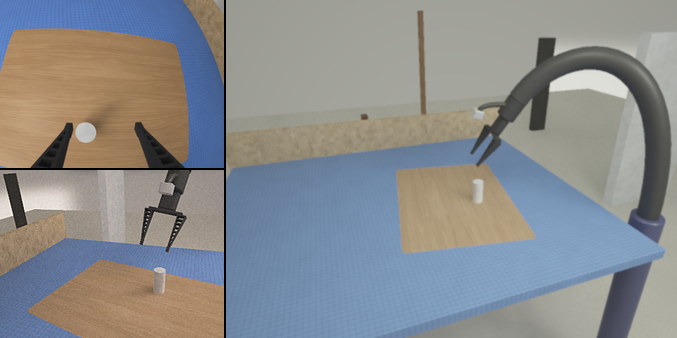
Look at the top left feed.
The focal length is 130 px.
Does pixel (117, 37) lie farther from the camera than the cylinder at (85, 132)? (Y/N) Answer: Y
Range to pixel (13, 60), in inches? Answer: 10.0
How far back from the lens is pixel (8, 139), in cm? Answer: 20.4
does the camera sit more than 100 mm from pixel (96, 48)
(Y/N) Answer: Y
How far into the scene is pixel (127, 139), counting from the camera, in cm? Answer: 26.8
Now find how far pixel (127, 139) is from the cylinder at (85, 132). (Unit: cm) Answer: 11.8
